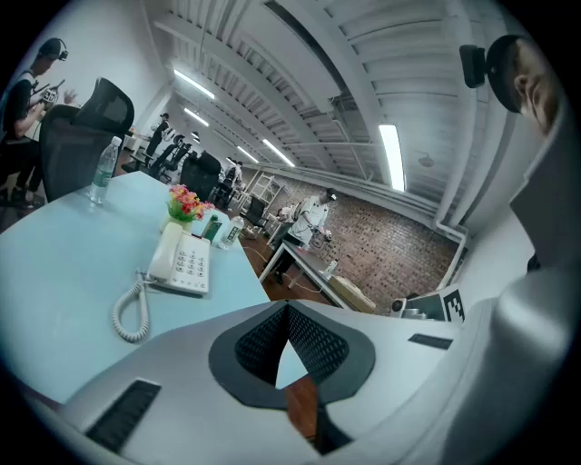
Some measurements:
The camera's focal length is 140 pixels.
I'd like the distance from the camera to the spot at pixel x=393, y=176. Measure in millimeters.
1654 mm
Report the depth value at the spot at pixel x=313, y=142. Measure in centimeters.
292.4 cm
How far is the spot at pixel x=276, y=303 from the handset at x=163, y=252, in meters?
0.356 m
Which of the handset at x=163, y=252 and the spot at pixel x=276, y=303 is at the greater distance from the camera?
The handset at x=163, y=252
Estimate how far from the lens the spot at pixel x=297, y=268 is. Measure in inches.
131.6 in
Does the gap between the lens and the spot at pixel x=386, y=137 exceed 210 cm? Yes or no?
No
